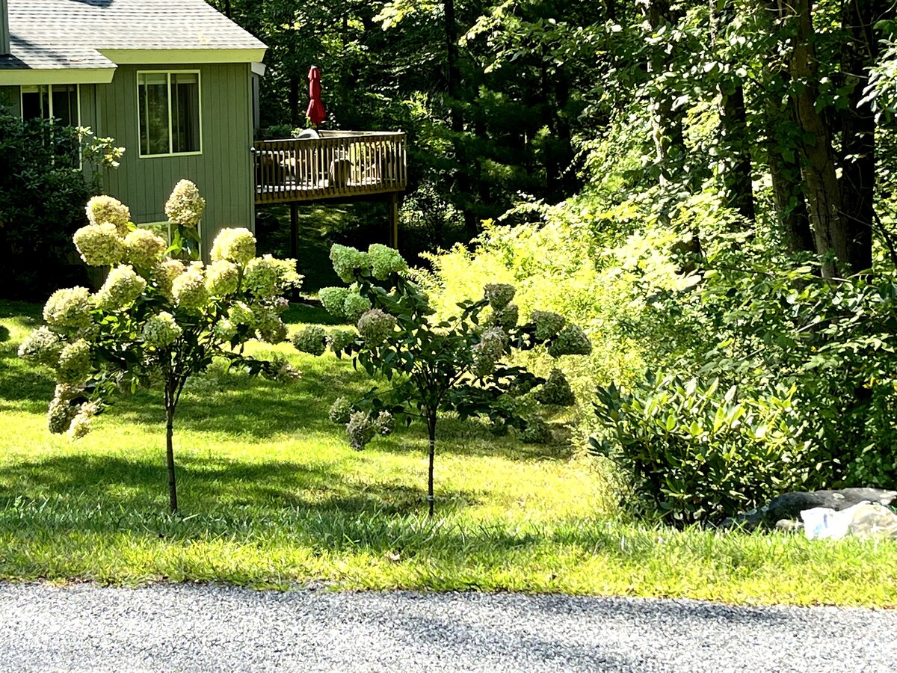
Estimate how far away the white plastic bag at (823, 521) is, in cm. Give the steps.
Endpoints: (802, 520), (852, 519)
Physical span ≈ 25.1 cm
Span in pixels = √((852 − 802)² + (520 − 519)²) = 50 px
Focal length ≈ 1100 px
Distance from the camera = focal length × physical span ÷ span in pixels = 1100 × 25.1 ÷ 50 = 552.2 cm
